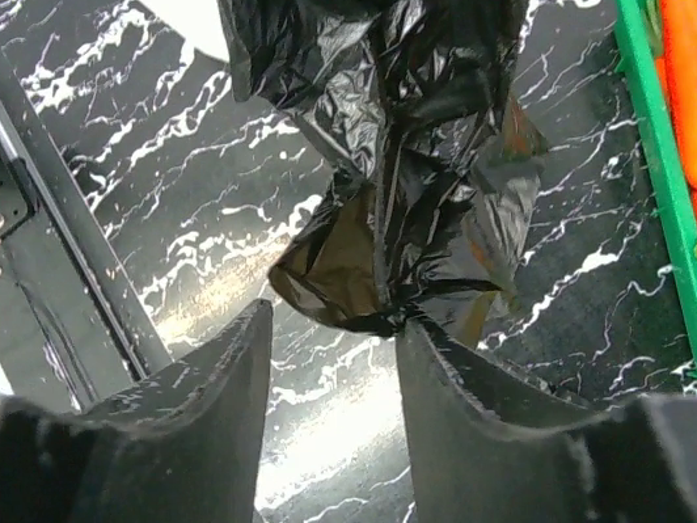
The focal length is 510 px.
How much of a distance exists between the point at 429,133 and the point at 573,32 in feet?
1.253

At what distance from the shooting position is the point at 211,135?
503 mm

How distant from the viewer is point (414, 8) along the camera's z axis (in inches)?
5.22

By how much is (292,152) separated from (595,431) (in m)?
0.462

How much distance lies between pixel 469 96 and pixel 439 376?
84 mm

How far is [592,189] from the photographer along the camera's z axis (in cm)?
42.6

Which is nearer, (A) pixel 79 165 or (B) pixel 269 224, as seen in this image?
(B) pixel 269 224

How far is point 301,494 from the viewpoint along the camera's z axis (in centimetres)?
44.5

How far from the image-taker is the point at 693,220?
0.351 metres

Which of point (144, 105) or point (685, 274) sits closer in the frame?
point (685, 274)

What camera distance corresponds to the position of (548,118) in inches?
17.30

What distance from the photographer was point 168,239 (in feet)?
1.638

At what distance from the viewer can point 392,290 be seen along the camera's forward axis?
5.71 inches

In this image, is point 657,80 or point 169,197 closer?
point 657,80

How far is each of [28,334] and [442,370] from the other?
0.543 meters

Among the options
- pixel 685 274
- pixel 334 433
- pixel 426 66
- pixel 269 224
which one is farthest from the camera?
pixel 269 224

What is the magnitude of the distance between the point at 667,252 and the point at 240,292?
363mm

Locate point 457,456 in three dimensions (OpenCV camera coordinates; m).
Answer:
(0.015, 0.027, 0.072)

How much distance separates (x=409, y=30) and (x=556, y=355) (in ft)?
1.142

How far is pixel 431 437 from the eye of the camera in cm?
9.1

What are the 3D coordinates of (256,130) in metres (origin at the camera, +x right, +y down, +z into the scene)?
(-0.090, -0.127, 0.493)

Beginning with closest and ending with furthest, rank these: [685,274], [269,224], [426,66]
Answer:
[426,66], [685,274], [269,224]

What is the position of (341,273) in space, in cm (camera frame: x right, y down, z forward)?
(-0.2, 0.3, 14.7)
